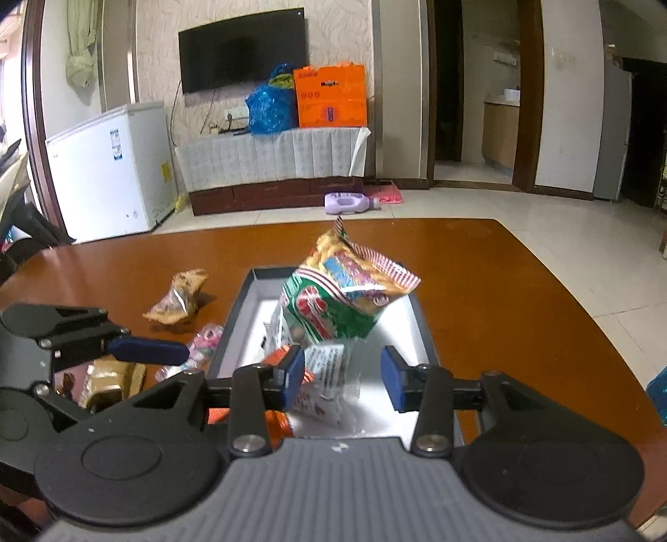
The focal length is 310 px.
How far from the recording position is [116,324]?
16.8 cm

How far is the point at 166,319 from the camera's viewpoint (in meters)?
0.306

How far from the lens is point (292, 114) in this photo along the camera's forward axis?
165.2 cm

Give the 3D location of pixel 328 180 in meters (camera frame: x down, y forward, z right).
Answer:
(-0.581, 1.824, -0.046)

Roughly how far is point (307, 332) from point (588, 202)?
3.352m

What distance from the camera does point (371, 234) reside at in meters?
0.492

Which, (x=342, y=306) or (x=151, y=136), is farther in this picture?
(x=151, y=136)

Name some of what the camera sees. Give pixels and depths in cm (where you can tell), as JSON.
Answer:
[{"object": "gold-wrapped packet", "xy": [111, 382], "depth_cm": 21.3}, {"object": "clear printed packet", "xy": [329, 377]}]

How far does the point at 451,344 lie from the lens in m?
0.284

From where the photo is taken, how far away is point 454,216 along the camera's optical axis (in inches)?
70.01

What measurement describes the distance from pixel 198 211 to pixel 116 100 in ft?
4.630

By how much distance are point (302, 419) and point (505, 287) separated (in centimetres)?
29.9

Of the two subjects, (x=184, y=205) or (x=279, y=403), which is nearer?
(x=279, y=403)

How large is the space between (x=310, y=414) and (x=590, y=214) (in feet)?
9.546

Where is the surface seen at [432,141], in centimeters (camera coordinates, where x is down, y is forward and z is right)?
(-99.9, 206.6, 72.3)

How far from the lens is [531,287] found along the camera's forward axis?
1.155 ft

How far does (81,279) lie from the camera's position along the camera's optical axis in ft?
1.396

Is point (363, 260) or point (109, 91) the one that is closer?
point (363, 260)
